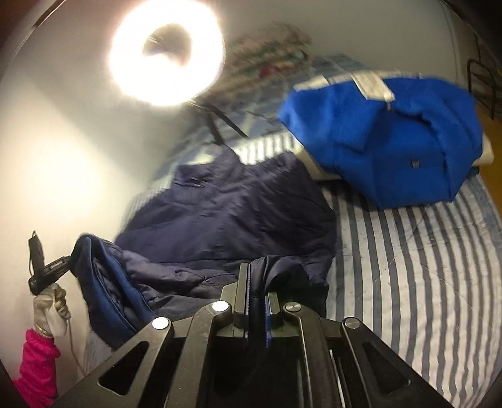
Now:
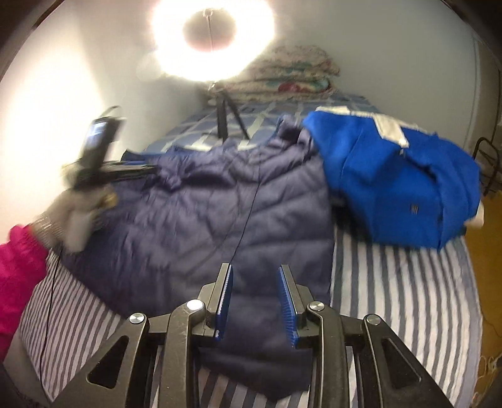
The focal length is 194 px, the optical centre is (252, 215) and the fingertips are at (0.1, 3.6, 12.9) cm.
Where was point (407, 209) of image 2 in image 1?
[408, 166]
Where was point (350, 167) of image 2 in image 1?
[339, 139]
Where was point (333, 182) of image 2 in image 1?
[325, 159]
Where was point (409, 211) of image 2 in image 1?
[411, 167]
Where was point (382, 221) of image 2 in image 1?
[385, 185]
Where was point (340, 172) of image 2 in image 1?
[330, 146]
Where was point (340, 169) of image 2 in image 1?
[329, 143]
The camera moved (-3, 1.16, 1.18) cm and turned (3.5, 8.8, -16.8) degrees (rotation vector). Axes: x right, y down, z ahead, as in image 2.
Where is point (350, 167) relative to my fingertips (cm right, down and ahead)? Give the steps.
In image 1: (339, 139)
Lens distortion: large, but it mostly cancels out here
With the camera's turn undone = (339, 139) rotated by (-3.5, -8.8, 16.8) degrees = (319, 178)
Shift in x = 319 - 350 = -31 px
Pixels from centre = 319 - 252 = 67 px
Depth = (focal length · move right - pixels from centre · move ahead) / shift = (194 · (-3) - 67 · 1.18) / (-31) = (-582 - 79.06) / (-31) = -661.06 / (-31) = 21.3 cm
Right of the camera ≈ 12.2 cm
Down from the camera ≈ -5.9 cm
From the fingertips = (right, down, depth) - fingertips = (12.2, -5.9, 21.3) - (0.1, 3.6, 12.9) = (12.1, -9.5, 8.4) cm
Between the fingers? no
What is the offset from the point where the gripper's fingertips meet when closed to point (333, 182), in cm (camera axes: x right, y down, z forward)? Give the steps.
In image 1: (325, 159)
Lens distortion: small
With the camera's turn undone = (325, 159) rotated by (-3.5, -8.8, 16.8) degrees = (303, 192)
Shift in x = 303 - 333 = -30 px
Pixels from centre = 303 - 252 = 51 px
Depth = (focal length · move right - pixels from centre · move ahead) / shift = (194 · (-3) - 51 · 1.18) / (-30) = (-582 - 60.18) / (-30) = -642.18 / (-30) = 21.4 cm
Right of the camera ≈ 9.7 cm
Down from the camera ≈ -3.8 cm
From the fingertips = (right, down, depth) - fingertips = (9.7, -3.8, 21.4) - (0.1, 3.6, 12.9) = (9.6, -7.4, 8.5) cm
Between the fingers? no
